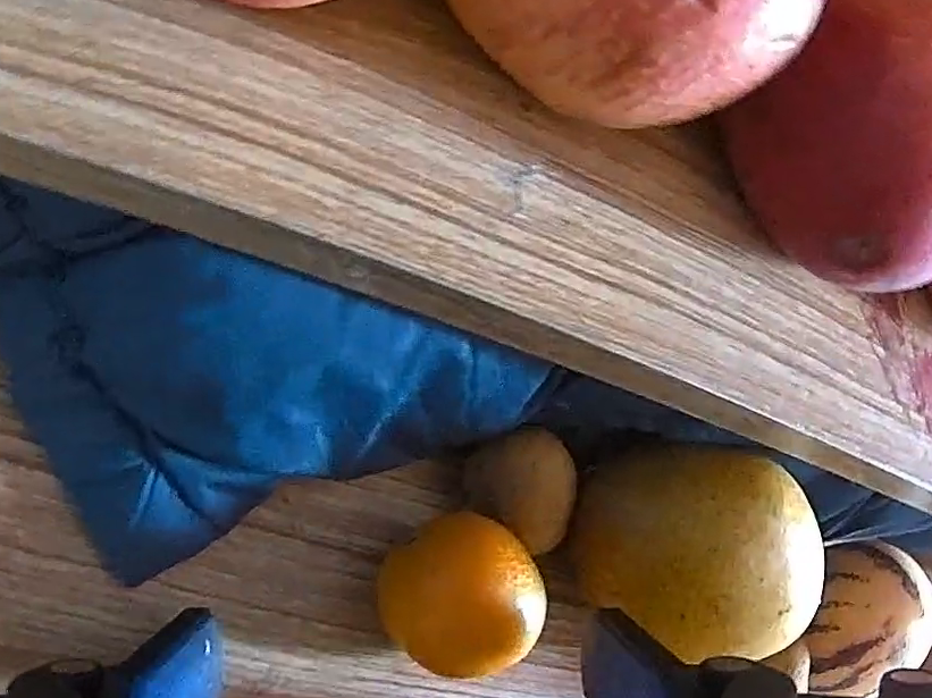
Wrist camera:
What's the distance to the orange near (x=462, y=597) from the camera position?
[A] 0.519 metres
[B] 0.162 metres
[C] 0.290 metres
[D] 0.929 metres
[B]
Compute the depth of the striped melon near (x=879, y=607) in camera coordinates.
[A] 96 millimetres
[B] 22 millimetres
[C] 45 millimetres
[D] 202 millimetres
[D]
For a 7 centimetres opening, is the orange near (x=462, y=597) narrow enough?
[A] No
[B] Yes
[B]
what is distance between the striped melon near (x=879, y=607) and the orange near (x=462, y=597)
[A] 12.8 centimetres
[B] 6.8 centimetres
[A]
